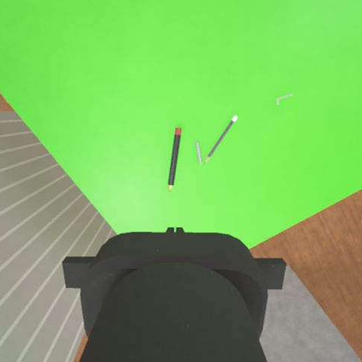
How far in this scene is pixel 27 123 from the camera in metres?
0.434

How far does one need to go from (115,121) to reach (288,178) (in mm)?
397

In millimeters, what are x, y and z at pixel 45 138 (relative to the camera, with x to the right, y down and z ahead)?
(-280, -88, 444)

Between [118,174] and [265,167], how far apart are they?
12.75 inches

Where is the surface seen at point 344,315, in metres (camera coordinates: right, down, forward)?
(1.408, 1.164, 1.903)

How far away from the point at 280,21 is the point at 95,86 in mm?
364

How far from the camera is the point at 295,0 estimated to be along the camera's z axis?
1.282 ft

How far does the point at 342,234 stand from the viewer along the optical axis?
165.1cm

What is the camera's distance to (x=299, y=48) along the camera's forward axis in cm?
41.4

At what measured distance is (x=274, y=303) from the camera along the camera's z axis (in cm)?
152.1

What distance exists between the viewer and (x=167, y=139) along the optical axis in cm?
45.5

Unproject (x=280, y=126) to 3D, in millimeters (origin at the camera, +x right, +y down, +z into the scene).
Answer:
(206, -114, 457)

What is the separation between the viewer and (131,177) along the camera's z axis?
0.477m

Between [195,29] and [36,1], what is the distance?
281mm

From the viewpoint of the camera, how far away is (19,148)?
2.675ft

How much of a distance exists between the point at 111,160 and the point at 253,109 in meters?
0.313

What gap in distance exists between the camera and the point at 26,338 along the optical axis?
1.649ft
